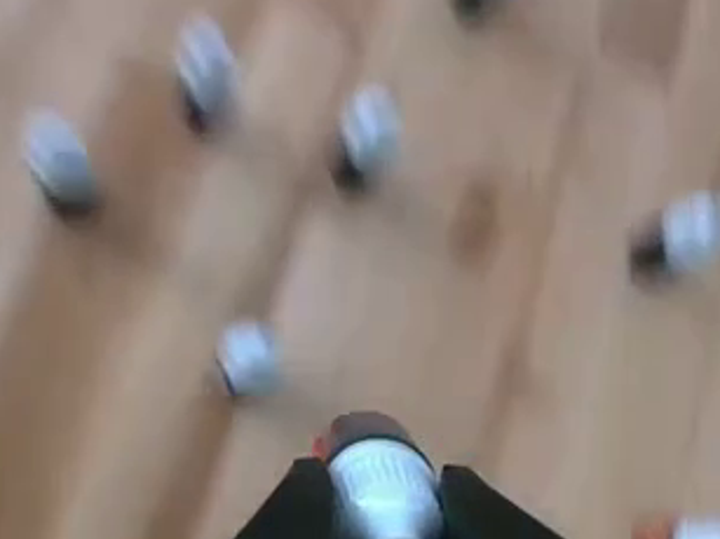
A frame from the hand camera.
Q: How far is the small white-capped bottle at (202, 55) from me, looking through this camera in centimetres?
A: Estimated at 25.5 centimetres.
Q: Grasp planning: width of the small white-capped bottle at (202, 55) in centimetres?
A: The small white-capped bottle at (202, 55): about 2.1 centimetres.
